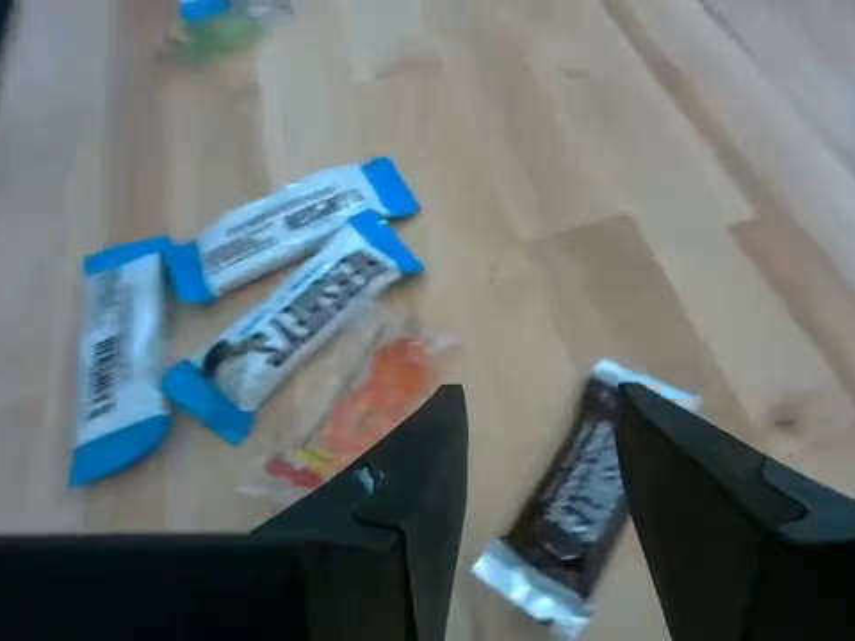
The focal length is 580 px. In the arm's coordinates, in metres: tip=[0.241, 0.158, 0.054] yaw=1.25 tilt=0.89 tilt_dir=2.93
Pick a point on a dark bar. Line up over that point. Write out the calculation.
Dark bar: at (578, 490)
Spot straight below the gripper: (569, 493)
Offset right in the picture ≈ 0.003 m
Offset up in the picture ≈ 0.001 m
Picture right, in the arm's axes = (cos(yaw), sin(yaw)) = (cos(1.25), sin(1.25)) = (0.315, 0.949)
Picture up, in the arm's axes = (-sin(yaw), cos(yaw)) = (-0.949, 0.315)
Move = offset right * picture right + offset up * picture up = 0.003 * (0.315, 0.949) + 0.001 * (-0.949, 0.315) = (0.000, 0.003) m
Target = tip + move = (0.241, 0.158) + (0.000, 0.003) = (0.241, 0.161) m
Length of the move = sqrt(0.000^2 + 0.003^2) = 0.003 m
Already lined up (within 0.02 m)? 0.003 < 0.02, so yes
